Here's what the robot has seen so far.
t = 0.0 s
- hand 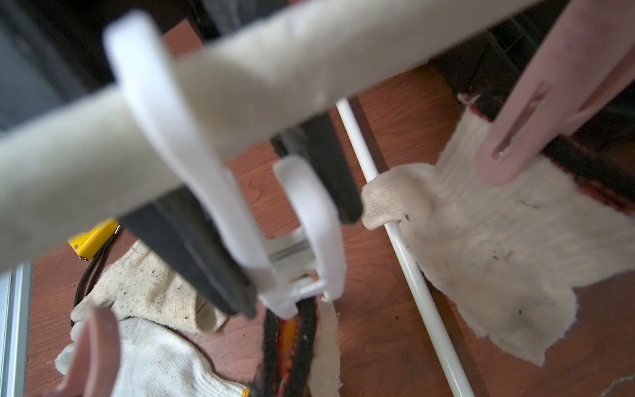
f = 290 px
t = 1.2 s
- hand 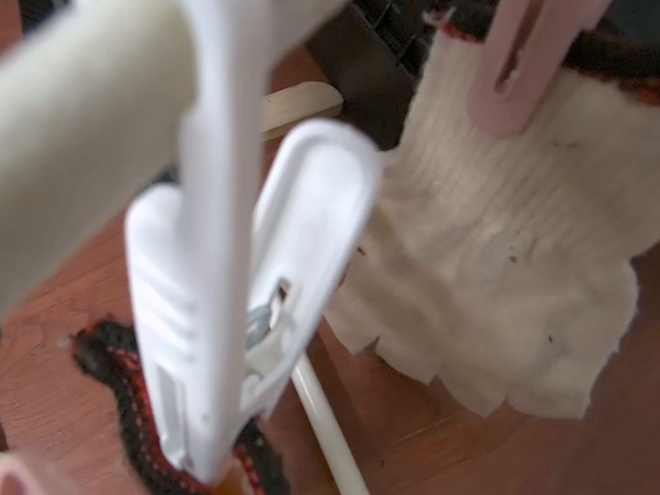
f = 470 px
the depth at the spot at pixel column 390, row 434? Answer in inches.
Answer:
11.0 in
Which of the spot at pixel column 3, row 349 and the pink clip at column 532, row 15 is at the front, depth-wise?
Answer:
The pink clip at column 532, row 15
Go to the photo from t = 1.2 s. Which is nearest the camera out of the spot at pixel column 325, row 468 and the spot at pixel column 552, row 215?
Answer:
The spot at pixel column 552, row 215
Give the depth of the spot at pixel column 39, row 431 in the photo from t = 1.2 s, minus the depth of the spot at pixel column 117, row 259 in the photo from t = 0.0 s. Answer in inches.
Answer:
-1.9 in
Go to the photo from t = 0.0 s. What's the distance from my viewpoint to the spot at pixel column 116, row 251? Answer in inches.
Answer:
12.3 in
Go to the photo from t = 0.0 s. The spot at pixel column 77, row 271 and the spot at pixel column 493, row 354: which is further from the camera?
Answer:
The spot at pixel column 77, row 271
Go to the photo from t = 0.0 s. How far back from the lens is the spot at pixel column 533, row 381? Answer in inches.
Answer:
9.3 in
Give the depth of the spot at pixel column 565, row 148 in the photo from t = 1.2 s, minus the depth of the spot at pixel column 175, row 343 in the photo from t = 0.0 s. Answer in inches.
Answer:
-5.0 in
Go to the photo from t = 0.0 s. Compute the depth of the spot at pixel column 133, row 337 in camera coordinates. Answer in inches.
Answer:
10.3 in
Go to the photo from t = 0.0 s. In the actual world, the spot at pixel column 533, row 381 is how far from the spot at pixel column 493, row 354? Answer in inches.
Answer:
1.2 in
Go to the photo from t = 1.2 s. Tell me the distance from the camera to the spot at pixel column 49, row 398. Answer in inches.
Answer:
10.2 in
